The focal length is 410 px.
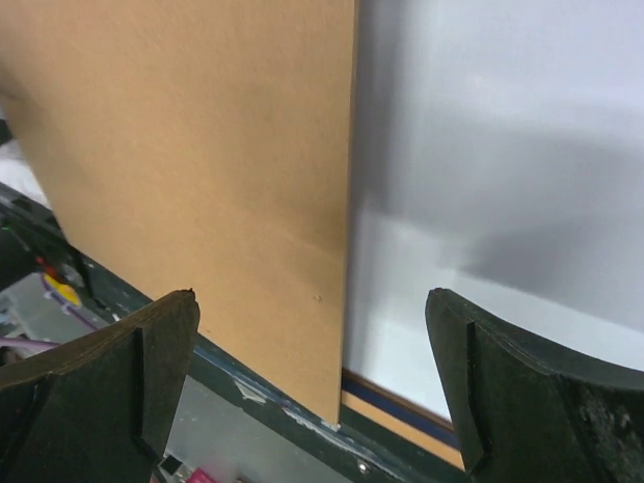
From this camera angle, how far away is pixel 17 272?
43.1 centimetres

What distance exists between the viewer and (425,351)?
204mm

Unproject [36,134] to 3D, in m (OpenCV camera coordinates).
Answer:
(-0.209, -0.078, 0.299)

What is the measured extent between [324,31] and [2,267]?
1.451 ft

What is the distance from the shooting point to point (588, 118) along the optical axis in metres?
0.11

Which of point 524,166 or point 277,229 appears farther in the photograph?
point 277,229

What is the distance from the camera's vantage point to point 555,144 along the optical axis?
120 millimetres

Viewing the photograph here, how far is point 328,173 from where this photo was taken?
162 millimetres

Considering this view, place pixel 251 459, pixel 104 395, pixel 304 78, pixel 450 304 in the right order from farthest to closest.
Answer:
pixel 251 459 → pixel 304 78 → pixel 450 304 → pixel 104 395

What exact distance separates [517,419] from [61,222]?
41.3 centimetres

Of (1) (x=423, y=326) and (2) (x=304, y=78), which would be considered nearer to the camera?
(2) (x=304, y=78)

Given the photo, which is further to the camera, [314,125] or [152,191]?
[152,191]

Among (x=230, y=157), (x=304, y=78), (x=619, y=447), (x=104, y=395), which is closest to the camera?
(x=619, y=447)

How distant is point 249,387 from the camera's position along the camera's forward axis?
1.150 ft

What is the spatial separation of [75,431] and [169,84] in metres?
0.16

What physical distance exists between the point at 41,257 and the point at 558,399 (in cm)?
51.3

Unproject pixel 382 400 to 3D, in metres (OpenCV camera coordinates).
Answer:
(0.035, 0.090, 0.230)

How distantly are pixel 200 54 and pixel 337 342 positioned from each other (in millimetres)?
152

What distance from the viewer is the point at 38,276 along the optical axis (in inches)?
20.79

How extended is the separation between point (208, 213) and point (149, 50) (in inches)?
3.29

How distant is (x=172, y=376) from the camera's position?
123 millimetres

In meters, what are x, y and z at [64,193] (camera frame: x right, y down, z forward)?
(-0.208, -0.039, 0.331)

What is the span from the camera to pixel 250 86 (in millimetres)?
161
